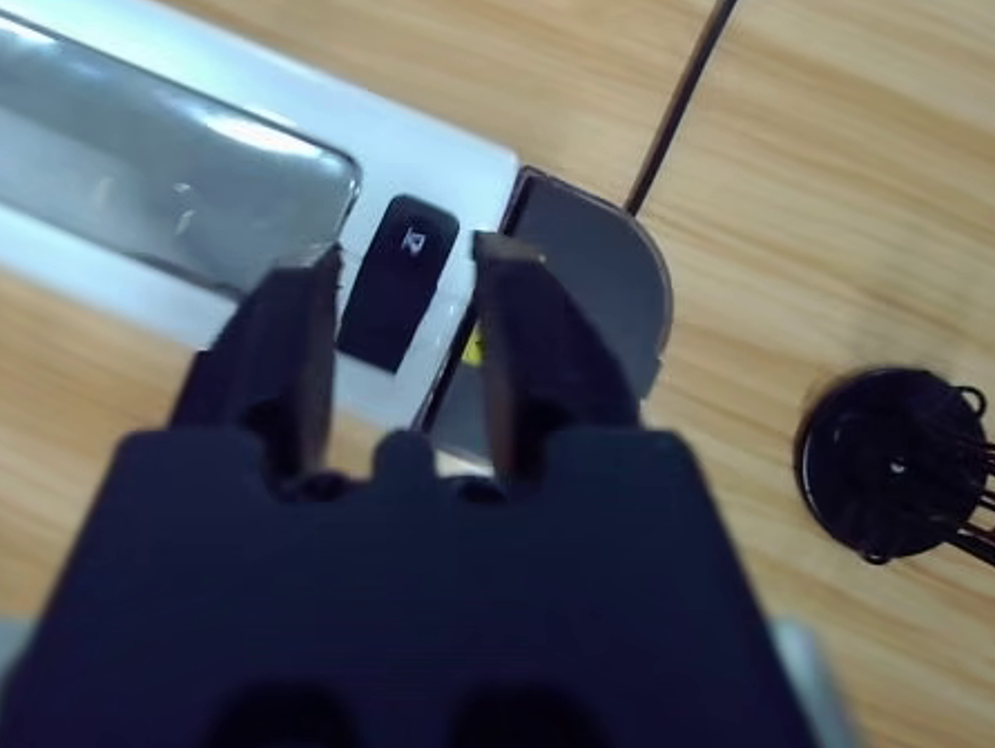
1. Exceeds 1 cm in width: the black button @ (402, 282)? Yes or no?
yes
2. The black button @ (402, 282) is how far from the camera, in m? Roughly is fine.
I'd say 0.18 m.
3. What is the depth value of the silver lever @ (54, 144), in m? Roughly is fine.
Estimated at 0.18 m.
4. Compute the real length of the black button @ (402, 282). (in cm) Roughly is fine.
5 cm.
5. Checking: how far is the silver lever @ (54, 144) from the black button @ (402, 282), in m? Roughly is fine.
My estimate is 0.10 m.
